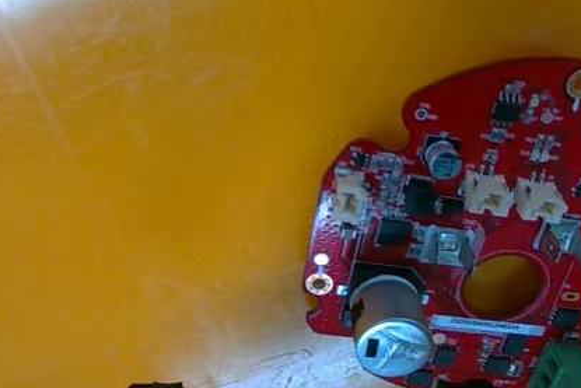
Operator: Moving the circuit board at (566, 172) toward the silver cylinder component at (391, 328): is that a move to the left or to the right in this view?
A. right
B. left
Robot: B
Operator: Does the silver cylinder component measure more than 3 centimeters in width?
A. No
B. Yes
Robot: A
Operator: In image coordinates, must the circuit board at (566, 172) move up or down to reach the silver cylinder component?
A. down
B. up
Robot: A
